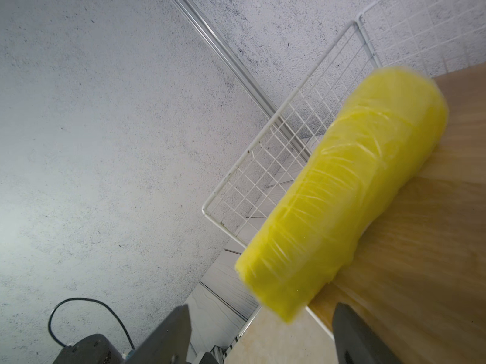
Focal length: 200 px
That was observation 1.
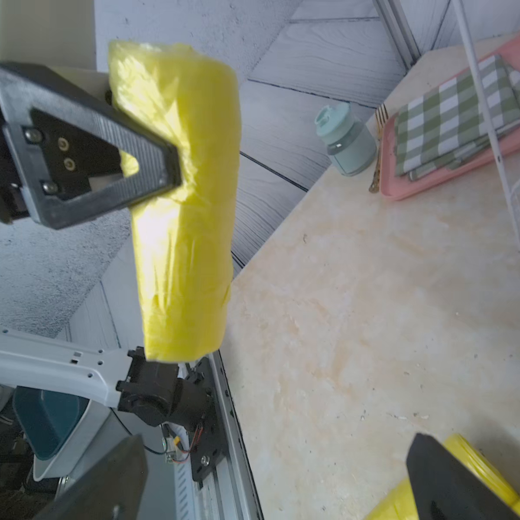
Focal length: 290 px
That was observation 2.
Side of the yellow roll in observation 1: right.
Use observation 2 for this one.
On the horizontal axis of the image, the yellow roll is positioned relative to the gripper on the left.
